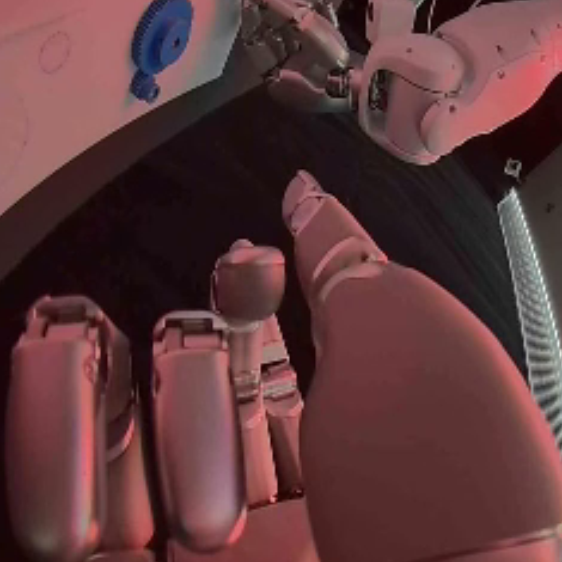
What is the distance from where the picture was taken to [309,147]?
1.327 metres

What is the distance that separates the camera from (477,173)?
8.343 ft

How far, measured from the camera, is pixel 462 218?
6.339 ft

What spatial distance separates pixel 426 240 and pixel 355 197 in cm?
47.8

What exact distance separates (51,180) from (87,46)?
0.329 feet

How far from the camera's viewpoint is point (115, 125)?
0.886ft

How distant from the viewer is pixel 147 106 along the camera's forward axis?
0.296 meters

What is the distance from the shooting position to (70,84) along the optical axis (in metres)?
0.189

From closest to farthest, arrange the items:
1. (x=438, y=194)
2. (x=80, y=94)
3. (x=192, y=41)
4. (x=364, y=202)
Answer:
(x=80, y=94)
(x=192, y=41)
(x=364, y=202)
(x=438, y=194)

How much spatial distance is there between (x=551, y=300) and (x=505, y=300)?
1.002ft

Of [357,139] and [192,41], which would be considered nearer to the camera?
[192,41]

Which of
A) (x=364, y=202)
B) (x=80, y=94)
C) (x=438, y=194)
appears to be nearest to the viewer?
(x=80, y=94)

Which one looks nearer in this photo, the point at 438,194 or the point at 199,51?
the point at 199,51

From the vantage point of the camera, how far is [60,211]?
0.273 meters

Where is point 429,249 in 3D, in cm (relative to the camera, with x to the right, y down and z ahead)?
(74.0, -13.3, 150.5)

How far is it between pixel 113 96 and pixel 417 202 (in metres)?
1.703

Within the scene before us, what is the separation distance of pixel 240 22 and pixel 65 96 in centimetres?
22.6

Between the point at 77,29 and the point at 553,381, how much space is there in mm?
1976

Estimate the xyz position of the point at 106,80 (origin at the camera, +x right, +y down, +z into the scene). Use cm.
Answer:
(-14.0, -12.6, 22.1)

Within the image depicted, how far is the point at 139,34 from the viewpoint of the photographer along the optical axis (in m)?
0.214

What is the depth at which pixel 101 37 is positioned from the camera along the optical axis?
0.187m

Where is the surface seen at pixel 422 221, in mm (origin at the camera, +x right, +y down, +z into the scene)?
(745, -265, 1601)

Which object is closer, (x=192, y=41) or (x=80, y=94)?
(x=80, y=94)
